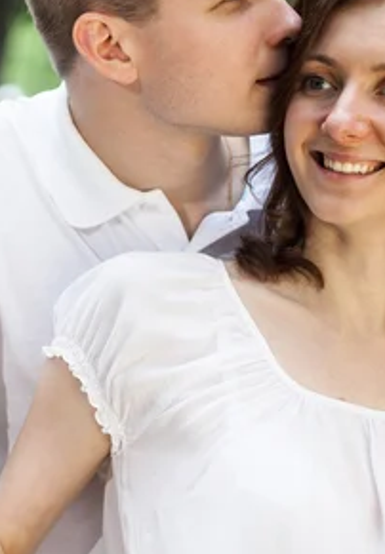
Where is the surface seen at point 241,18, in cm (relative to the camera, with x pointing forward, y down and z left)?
(263, -39, -7)

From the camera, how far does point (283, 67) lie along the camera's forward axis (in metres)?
2.61

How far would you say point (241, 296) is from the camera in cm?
245

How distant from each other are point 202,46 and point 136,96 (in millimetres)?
138

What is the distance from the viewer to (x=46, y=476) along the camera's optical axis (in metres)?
2.28

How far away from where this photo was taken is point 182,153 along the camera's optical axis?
2.72 m

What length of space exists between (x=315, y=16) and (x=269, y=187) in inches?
11.9

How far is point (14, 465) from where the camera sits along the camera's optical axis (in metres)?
2.29

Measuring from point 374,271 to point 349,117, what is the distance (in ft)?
0.91

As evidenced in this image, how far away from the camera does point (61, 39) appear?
279cm

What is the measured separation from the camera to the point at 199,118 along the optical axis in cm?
265

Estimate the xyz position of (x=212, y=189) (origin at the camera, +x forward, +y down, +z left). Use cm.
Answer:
(280, -14, -3)

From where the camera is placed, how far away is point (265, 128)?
2625 millimetres

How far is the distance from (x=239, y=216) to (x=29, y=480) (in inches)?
26.5

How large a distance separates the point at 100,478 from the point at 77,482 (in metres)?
0.20

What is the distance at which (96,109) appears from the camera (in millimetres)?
2733

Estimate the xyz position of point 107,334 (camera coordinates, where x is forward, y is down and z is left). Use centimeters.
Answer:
(231, 8, 11)

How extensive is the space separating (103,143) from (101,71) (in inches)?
4.5

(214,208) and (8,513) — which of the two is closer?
(8,513)
